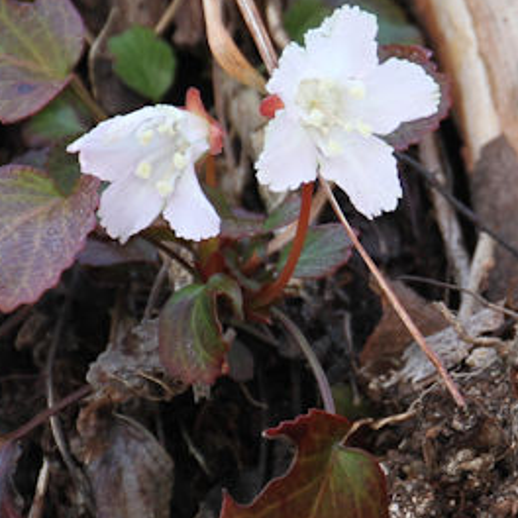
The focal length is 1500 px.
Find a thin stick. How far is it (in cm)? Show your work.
Location: (395, 301)
Edges: (320, 179), (462, 407)
Size in pixels = √((462 − 320)² + (407 − 179)²) = 269 px
Real size ≈ 4.3 cm
Distance from the camera = focal length × real size / size in pixels = 1500 × 4.3 / 269 = 24.0 cm
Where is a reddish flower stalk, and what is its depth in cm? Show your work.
Location: (295, 248)
Edges: (269, 303), (312, 183)
Size in pixels = √((312 − 269)² + (303 − 183)²) = 127 px
Real size ≈ 2.1 cm
Distance from the camera = focal length × real size / size in pixels = 1500 × 2.1 / 127 = 24.8 cm
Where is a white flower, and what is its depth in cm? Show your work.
Location: (342, 112)
Edges: (326, 177), (363, 12)
Size in pixels = √((363 − 326)² + (177 − 12)²) = 169 px
Real size ≈ 2.5 cm
Distance from the camera = focal length × real size / size in pixels = 1500 × 2.5 / 169 = 22.2 cm
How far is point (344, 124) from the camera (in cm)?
22.2
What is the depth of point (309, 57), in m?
0.222
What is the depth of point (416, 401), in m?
0.249
